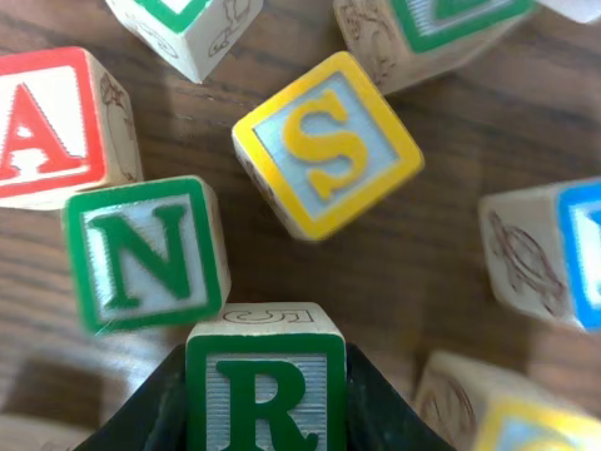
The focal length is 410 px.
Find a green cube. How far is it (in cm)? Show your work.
Position in the image: (145, 242)
Edge pixels: (136, 185), (157, 325)
Size in pixels = √((157 − 136)² + (325 − 185)²) = 142 px
Actual size ≈ 2.9 cm
Distance from the camera = focal length × actual size / size in pixels = 410 × 2.9 / 142 = 8.4 cm
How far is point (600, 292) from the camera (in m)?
0.085
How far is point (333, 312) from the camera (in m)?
0.115
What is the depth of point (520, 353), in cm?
11.6
